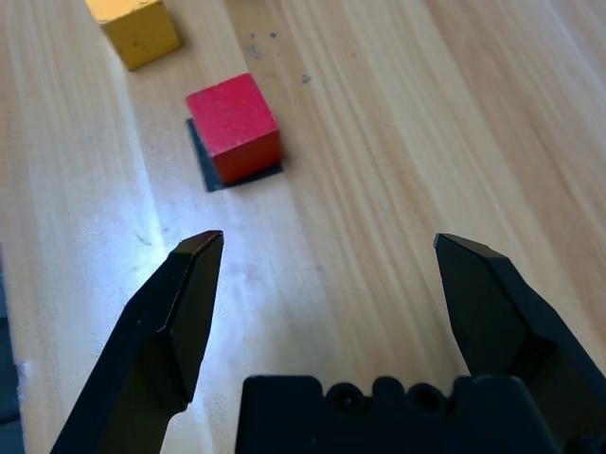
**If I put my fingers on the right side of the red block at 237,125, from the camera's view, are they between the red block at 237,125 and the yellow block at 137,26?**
No.

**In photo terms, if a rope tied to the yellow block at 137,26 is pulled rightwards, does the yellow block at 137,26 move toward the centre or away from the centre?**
Toward the centre.

